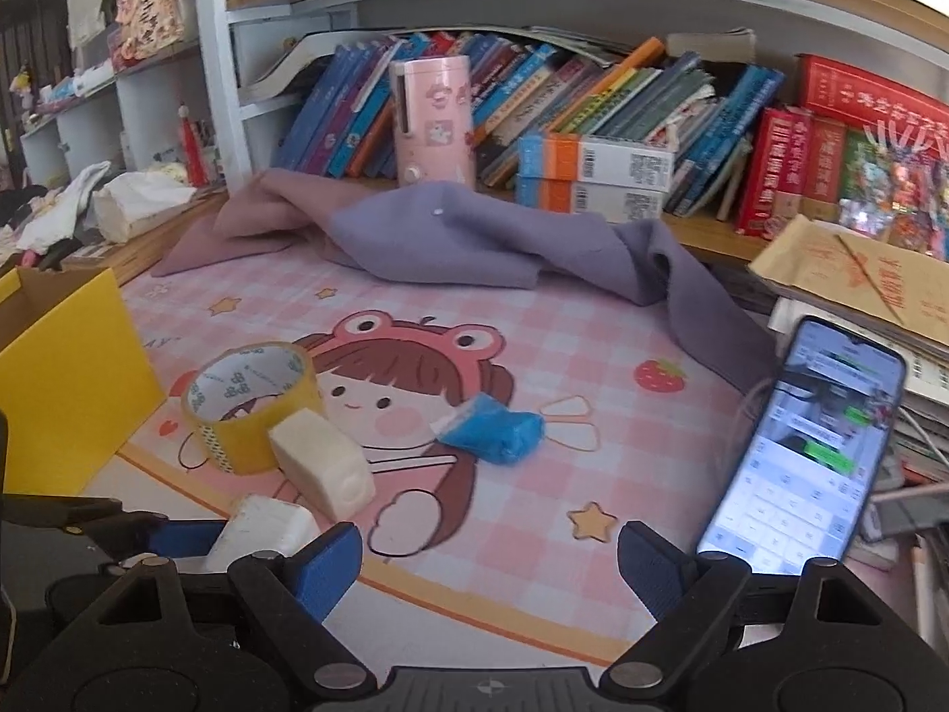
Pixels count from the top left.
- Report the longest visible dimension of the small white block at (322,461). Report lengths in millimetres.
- About 64 mm.
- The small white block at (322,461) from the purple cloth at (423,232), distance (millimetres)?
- About 260 mm.
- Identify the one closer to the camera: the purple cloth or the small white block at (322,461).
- The small white block.
